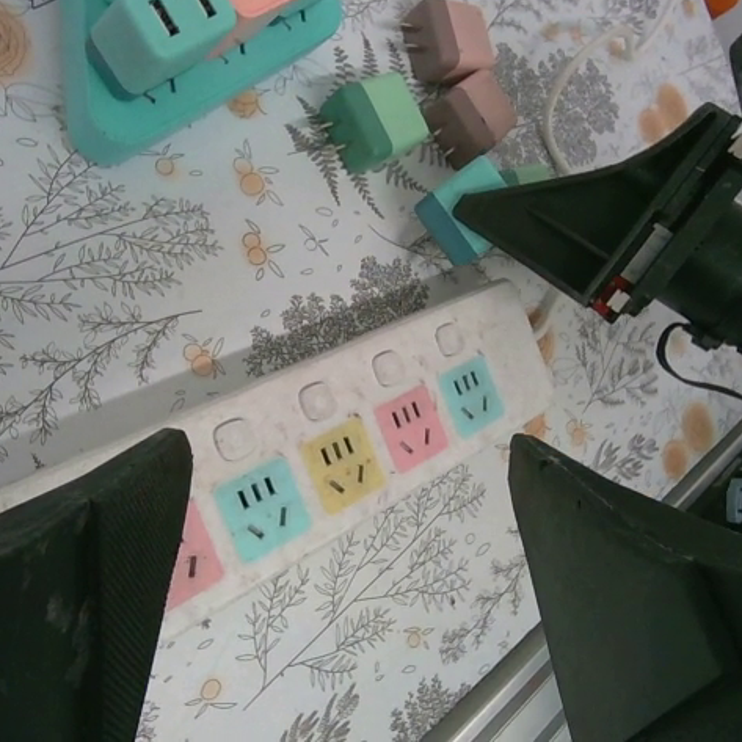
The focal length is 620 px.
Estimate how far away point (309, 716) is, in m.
0.28
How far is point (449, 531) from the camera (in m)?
0.34
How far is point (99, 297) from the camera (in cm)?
26.2
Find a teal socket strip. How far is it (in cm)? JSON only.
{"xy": [113, 129], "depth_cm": 24.4}
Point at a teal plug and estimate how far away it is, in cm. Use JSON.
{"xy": [374, 115], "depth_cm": 31.6}
